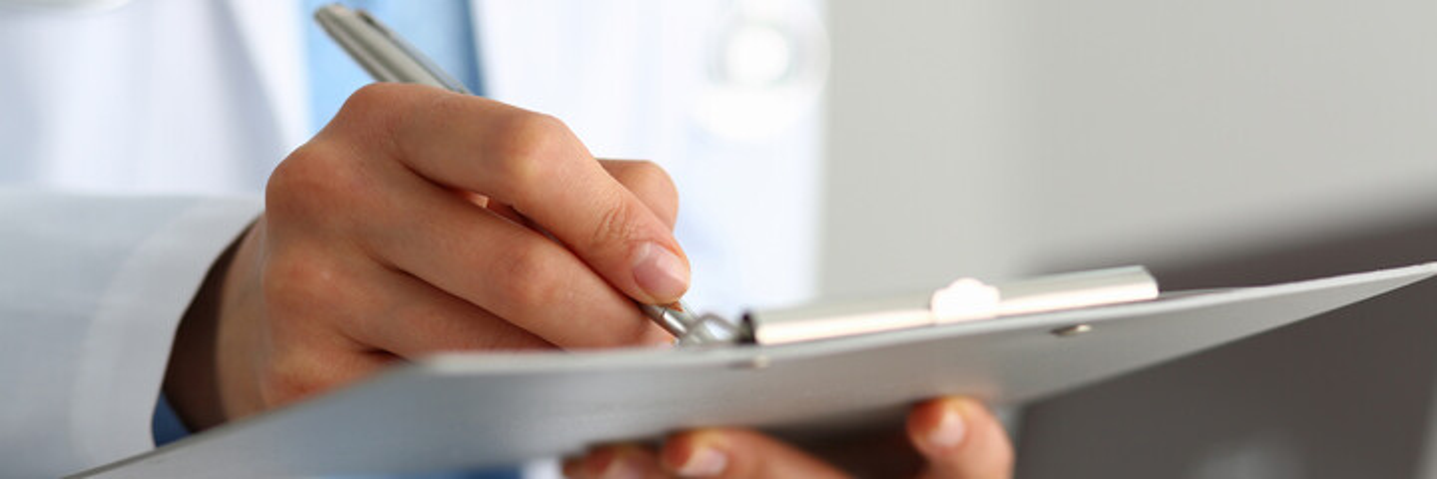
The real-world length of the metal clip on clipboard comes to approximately 118 millimetres.
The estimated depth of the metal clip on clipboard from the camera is 478 millimetres.
